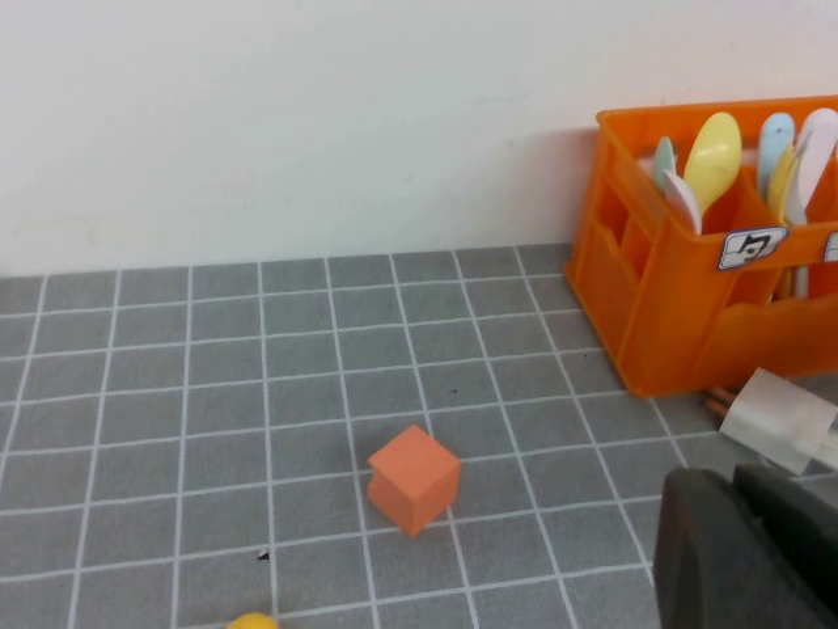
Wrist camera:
(1) Swinging the camera to the right, is the orange cutlery holder near <678, 307> lost from view earlier or later than the middle of the current shot?
Solution: later
(2) If a person looks straight into the lens, is the orange cube near <414, 481> on their left side relative to the spoon near <714, 160>?
Solution: no
(3) Does the right half of the photo contain more or less of the spoon near <714, 160> than the left half?
Solution: more
(4) With scissors working up from the picture's bottom, which of the orange cube near <414, 481> or the spoon near <714, 160> do they reach first?
Solution: the orange cube
